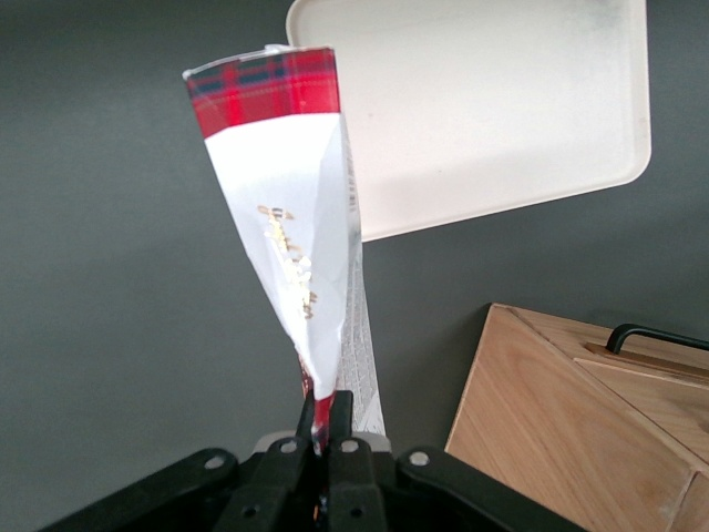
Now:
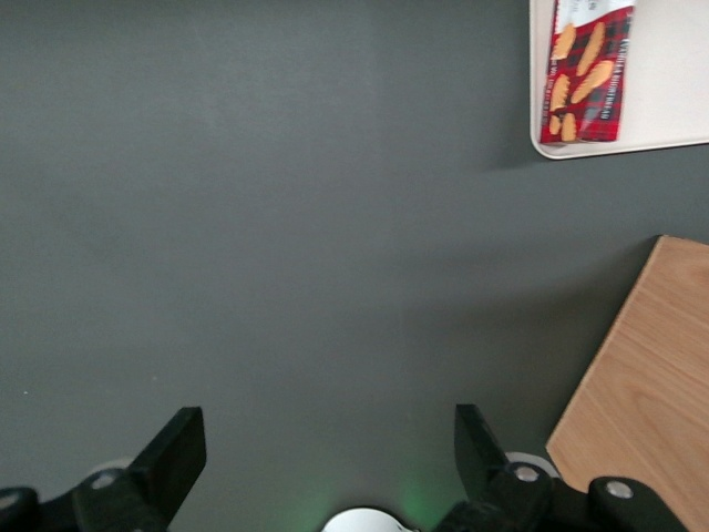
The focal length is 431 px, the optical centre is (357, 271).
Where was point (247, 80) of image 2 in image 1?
[11, 195]
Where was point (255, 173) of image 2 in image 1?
[43, 291]
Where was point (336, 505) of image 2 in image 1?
out of view
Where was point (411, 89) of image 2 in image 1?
[195, 186]
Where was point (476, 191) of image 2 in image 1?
hidden
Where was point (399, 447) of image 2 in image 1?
out of view
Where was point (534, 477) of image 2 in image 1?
on the gripper
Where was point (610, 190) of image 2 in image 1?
[429, 265]
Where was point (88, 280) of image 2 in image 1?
out of view
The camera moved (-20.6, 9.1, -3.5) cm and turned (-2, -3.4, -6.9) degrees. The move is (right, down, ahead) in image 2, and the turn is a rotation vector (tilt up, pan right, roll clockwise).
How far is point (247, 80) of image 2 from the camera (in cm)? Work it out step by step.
Match in image 1: (11, 195)
Lens distortion: small
Corrected for the turn = (11, 195) rotated by (2, 3.4, 6.9) degrees = (60, 145)
Parallax in x = 60 − 247 = -187 px
Pixels from centre = 60 − 357 = -297 px
Depth = (focal length × move right − pixels from centre × move ahead) ÷ parallax = (431 × (-20.6) − (-297) × (-3.5)) ÷ (-187) = (-8878.6 − 1039.5) ÷ (-187) = -9918.1 ÷ (-187) = 53.0 cm
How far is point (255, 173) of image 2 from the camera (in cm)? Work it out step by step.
Match in image 1: (43, 291)
Lens distortion: small
Corrected for the turn = (43, 291) rotated by (2, 3.4, 6.9) degrees = (81, 241)
Parallax in x = 81 − 255 = -174 px
Pixels from centre = 81 − 357 = -276 px
Depth = (focal length × move right − pixels from centre × move ahead) ÷ parallax = (431 × (-20.6) − (-276) × (-3.5)) ÷ (-174) = (-8878.6 − 966) ÷ (-174) = -9844.6 ÷ (-174) = 56.6 cm
